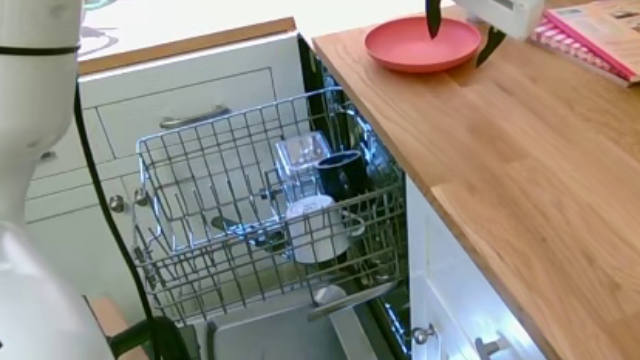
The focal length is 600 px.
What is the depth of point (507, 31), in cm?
80.3
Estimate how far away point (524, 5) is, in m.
0.749
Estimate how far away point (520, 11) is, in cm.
76.1
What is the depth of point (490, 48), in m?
0.854
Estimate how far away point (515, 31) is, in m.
0.793
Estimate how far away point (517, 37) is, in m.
0.798
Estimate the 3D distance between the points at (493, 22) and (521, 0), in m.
0.068
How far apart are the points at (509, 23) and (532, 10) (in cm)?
4.1
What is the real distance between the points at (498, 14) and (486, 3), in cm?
2.2
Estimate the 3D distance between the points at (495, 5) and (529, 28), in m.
0.054
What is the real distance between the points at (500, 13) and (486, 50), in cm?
8.0
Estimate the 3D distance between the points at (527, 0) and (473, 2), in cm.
8.7
